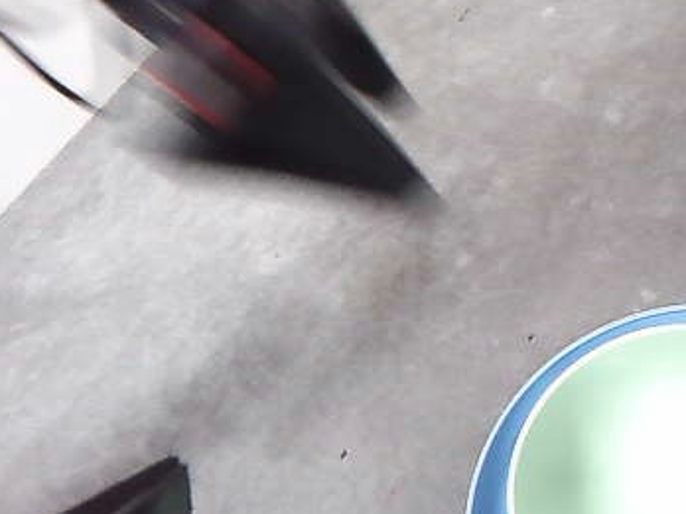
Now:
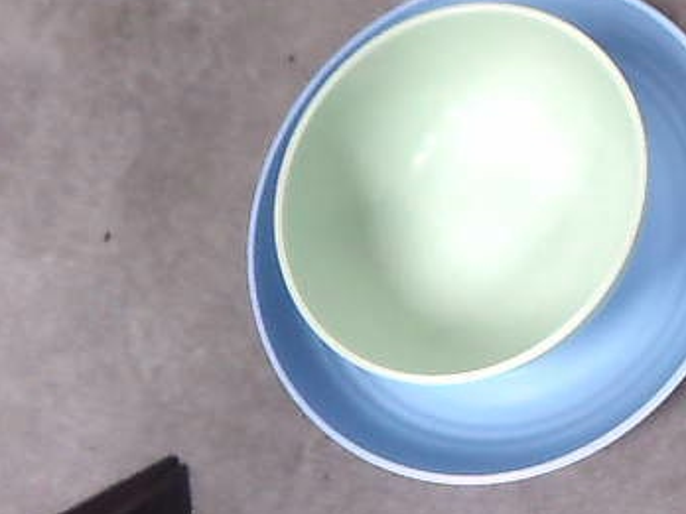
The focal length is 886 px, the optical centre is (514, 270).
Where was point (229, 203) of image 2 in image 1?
[453, 446]
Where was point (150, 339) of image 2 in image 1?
out of view
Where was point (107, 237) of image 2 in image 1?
[343, 454]
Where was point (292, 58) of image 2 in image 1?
[531, 337]
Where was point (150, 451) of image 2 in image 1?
out of view
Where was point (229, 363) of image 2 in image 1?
out of view
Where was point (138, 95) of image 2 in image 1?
[397, 342]
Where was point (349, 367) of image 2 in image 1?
out of view
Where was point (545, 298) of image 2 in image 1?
out of view
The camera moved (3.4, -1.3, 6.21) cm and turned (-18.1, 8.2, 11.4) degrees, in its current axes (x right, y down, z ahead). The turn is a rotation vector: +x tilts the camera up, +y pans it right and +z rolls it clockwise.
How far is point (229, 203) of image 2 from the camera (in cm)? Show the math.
Match in image 1: (453, 446)
Lens distortion: small
Corrected for the turn = (453, 446) rotated by (18.1, -8.2, -11.4) degrees = (334, 187)
Disparity in x = 334 - 229 = 105 px
Pixels from centre = 334 - 514 = -180 px
Depth = (focal length * move right - pixels from centre * move ahead) / disparity = (886 * 3.4 - (-180) * 6.21) / 105 = (3012.4 - (-1117.8)) / 105 = 4130.2 / 105 = 39.3 cm
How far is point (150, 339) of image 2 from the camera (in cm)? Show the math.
Match in image 1: out of view, so can't triangulate
Depth by eye: about 39.7 cm
